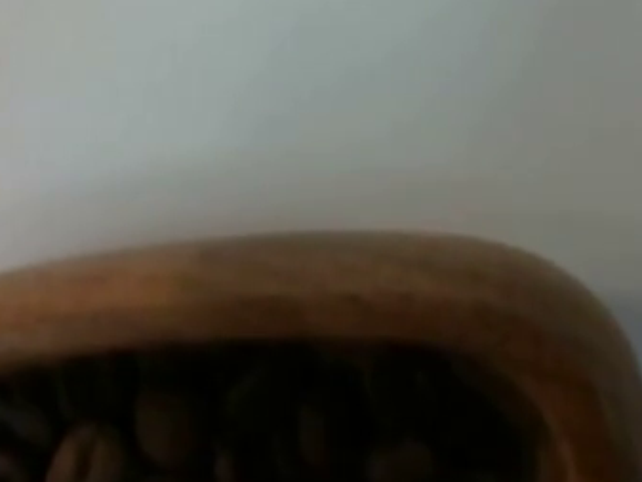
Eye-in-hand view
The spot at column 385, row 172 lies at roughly 5.1 inches from the camera.
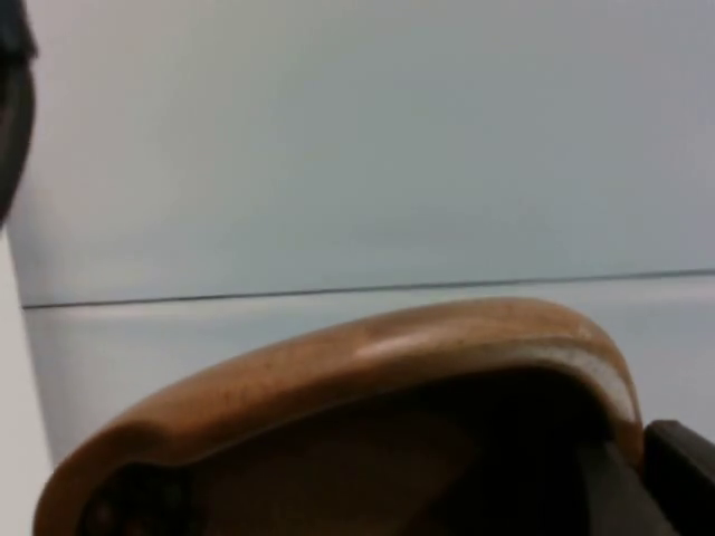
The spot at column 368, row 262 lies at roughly 22.3 inches from the camera.
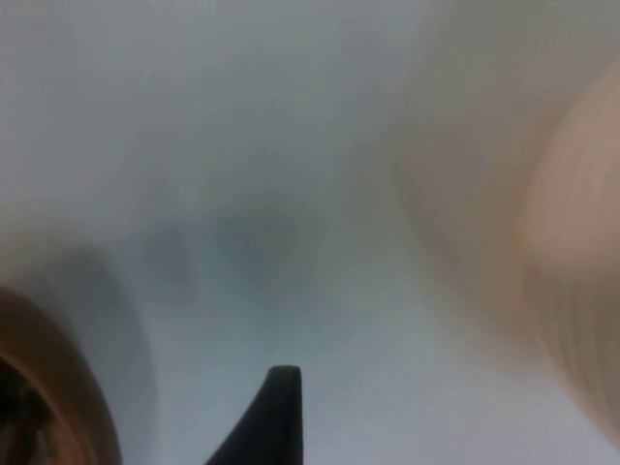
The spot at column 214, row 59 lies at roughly 5.9 inches from the camera.
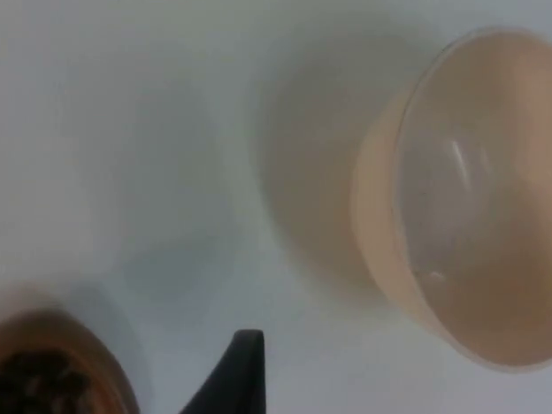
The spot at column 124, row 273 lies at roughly 8.6 inches from the camera.
